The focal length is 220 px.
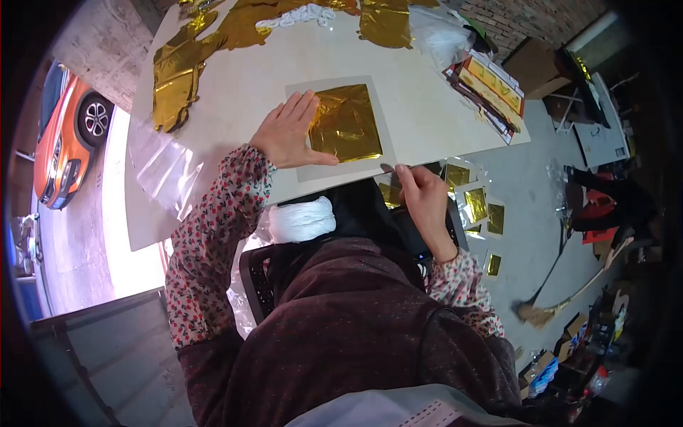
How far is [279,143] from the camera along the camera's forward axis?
0.28 m

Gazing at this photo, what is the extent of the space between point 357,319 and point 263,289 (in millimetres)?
319

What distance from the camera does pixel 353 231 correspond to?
51.8 centimetres

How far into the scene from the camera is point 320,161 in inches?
12.85

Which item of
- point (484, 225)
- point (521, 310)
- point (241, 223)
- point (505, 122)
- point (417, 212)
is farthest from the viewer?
point (521, 310)

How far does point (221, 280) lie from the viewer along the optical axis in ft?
0.87

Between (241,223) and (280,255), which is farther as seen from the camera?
(280,255)

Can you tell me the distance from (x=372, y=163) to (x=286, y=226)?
0.823 feet

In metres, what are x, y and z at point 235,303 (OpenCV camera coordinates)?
(-0.628, 0.521, 1.058)

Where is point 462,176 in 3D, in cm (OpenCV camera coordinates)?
(52.6, -15.9, 87.3)

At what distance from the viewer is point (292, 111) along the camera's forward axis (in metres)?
0.32

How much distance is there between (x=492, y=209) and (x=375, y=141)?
0.85 metres

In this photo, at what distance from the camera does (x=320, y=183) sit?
0.33 meters

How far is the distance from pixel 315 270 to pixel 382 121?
0.950ft

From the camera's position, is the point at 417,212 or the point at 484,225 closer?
the point at 417,212

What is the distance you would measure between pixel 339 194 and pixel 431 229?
0.27 metres

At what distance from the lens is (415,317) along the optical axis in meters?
0.24

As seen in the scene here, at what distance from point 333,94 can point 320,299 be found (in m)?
0.34

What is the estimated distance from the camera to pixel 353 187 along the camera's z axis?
52.9cm

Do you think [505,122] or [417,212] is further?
[505,122]

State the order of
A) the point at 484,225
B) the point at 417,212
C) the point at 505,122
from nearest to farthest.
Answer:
the point at 417,212, the point at 505,122, the point at 484,225

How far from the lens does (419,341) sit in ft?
0.67

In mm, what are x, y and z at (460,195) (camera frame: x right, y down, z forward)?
(504, -73, 860)
